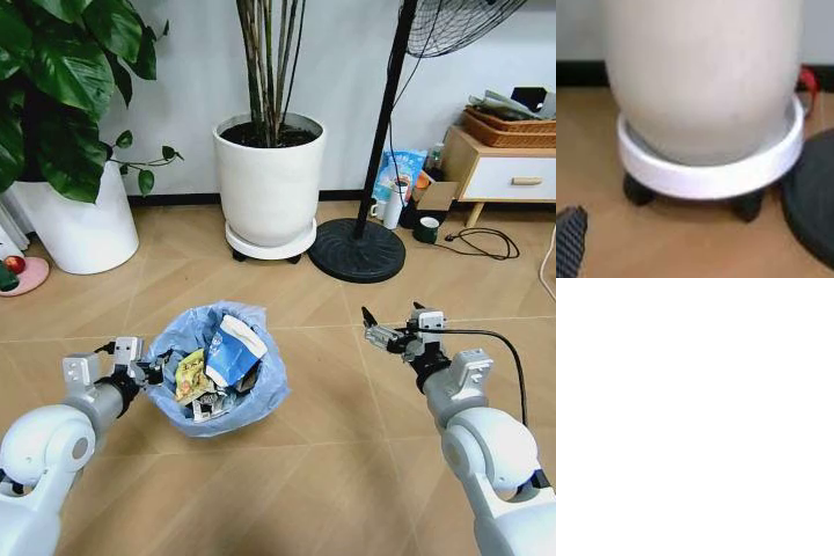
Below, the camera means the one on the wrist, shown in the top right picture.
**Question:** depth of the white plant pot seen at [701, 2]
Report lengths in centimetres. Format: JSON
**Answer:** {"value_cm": 75.6}

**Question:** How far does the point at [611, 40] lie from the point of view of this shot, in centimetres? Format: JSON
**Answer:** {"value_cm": 88.0}

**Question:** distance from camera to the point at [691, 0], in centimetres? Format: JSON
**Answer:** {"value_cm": 75.7}

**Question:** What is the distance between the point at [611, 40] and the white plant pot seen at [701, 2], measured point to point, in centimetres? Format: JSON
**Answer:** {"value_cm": 20.7}

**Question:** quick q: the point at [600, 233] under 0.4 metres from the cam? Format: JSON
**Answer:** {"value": false}

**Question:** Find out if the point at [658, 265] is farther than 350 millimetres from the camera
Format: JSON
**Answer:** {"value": true}

